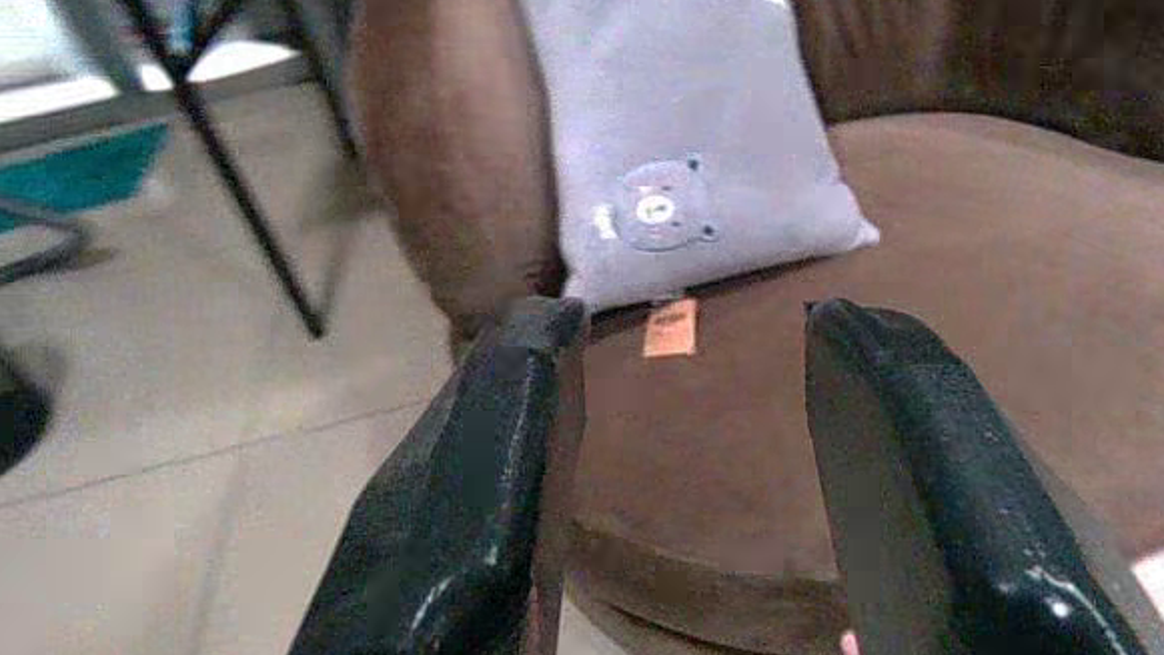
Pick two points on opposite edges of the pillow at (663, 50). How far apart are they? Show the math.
True span ≈ 22.5 cm
Edge pixels: (545, 81), (791, 18)
Span in the image = √((791 - 545)² + (81 - 18)²) = 254 px
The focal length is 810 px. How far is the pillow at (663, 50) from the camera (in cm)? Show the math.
Distance = focal length × true span / span in the image = 810 × 22.5 / 254 = 71.8 cm
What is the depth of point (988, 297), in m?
0.68
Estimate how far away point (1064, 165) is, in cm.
82.6
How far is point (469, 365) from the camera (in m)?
0.08
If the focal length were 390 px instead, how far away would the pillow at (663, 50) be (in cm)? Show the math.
Distance = focal length × true span / span in the image = 390 × 22.5 / 254 = 34.5 cm
